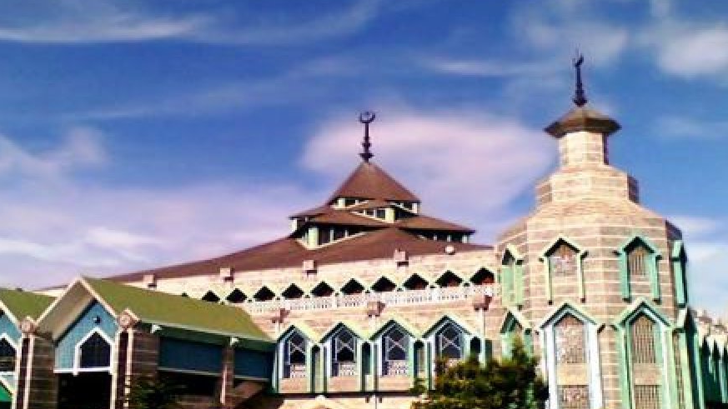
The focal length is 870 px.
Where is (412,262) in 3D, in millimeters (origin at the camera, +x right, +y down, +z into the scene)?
(2745, 3342, 50069)

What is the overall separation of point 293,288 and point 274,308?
13.0 feet

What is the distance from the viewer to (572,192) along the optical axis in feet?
138

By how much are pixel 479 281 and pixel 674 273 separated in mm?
11339

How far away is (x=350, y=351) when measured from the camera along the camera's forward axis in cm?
4604

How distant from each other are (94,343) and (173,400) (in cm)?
2434

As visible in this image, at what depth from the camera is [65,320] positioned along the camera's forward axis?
42176 millimetres

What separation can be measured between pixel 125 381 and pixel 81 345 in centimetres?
474

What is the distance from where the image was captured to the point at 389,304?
46.9 metres

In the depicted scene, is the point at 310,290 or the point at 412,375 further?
the point at 310,290

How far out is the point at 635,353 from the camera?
38186mm

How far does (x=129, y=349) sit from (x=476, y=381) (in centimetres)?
1878

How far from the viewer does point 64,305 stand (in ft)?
137

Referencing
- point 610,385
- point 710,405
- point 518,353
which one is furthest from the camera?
point 710,405

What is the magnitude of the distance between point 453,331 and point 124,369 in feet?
52.9

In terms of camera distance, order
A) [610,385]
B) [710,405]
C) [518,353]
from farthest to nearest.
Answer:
[710,405], [610,385], [518,353]

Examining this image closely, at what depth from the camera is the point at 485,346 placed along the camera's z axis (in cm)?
4258

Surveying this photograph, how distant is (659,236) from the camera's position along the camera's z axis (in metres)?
39.9

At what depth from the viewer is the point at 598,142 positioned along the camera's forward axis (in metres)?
43.9

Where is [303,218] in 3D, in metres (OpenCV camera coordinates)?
(-4.51, 1.07, 65.47)

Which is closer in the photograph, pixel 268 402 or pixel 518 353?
pixel 518 353

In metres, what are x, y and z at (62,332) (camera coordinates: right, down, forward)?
(-14.91, 6.35, 42.33)

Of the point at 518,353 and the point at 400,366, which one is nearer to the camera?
the point at 518,353
